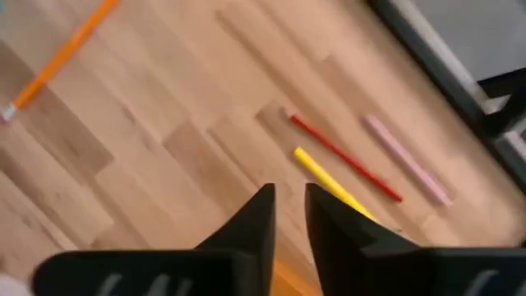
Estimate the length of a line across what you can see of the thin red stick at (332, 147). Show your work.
Actual size ≈ 16.1 cm
Edge pixels: (291, 115), (401, 201)
Size in pixels = sqrt((401 - 291)^2 + (201 - 115)^2) = 140 px
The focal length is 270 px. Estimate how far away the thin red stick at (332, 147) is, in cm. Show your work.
Depth = focal length * actual size / size in pixels = 270 * 16.1 / 140 = 31.1 cm
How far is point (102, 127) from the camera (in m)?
0.28
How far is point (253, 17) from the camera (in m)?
0.29
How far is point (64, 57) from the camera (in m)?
0.27
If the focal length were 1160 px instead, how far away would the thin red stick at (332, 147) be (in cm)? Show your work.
Depth = focal length * actual size / size in pixels = 1160 * 16.1 / 140 = 133.4 cm
